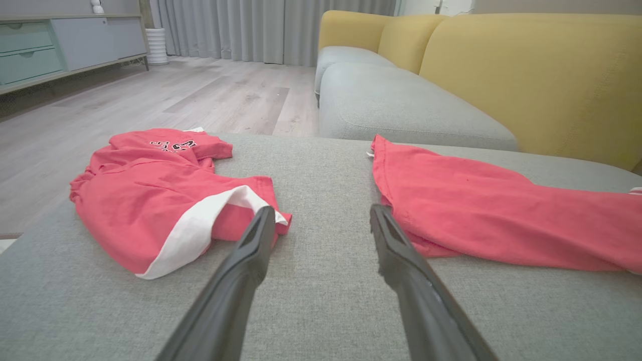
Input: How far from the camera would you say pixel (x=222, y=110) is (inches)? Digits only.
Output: 66
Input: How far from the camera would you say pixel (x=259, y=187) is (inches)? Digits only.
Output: 11
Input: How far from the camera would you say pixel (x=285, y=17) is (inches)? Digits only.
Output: 127
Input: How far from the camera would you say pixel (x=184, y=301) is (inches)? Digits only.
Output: 7
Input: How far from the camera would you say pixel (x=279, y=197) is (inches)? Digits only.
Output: 11
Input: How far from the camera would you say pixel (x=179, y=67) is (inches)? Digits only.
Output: 110
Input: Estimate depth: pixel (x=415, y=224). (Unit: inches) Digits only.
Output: 9
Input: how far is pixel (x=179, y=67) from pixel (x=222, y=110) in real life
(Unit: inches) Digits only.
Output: 67
